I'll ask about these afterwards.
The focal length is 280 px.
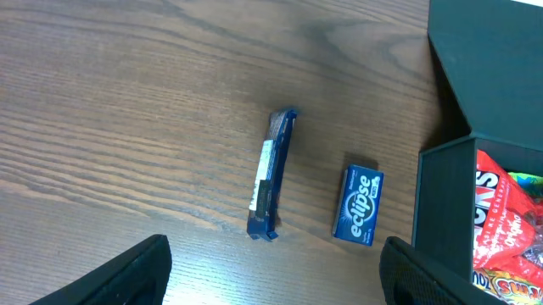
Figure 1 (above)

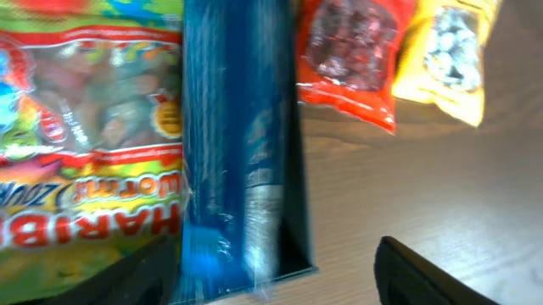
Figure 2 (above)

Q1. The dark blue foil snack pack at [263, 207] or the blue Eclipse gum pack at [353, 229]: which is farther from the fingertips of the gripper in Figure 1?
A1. the blue Eclipse gum pack

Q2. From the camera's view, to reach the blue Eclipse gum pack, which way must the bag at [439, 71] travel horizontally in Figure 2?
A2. left

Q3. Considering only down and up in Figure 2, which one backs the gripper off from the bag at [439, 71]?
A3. down

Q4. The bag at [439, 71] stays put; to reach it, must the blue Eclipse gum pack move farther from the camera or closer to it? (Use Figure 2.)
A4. farther

